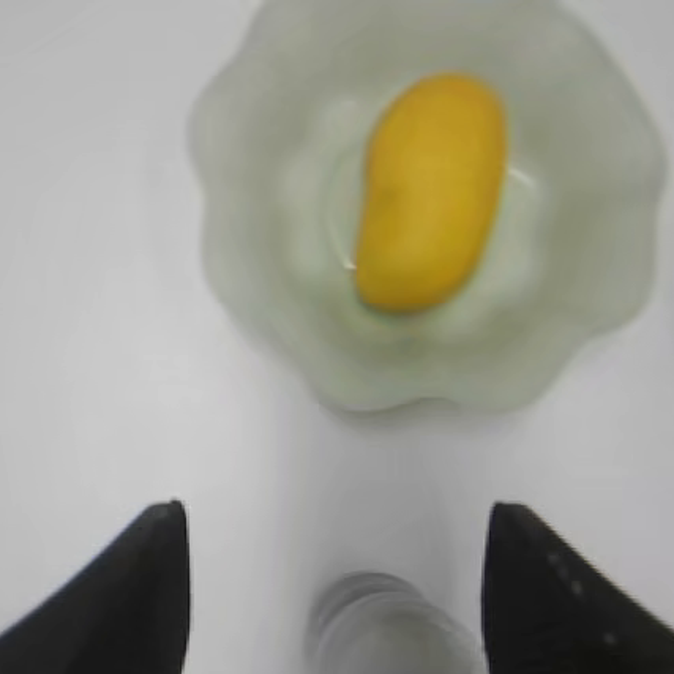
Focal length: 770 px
planar fingertip move to the bottle seen at (x=398, y=670) (centimetres; use signs: + is right and down) = 1.9, 8.9
end effector approach offset of the bottle seen at (x=398, y=670) (centimetres) = 7.6
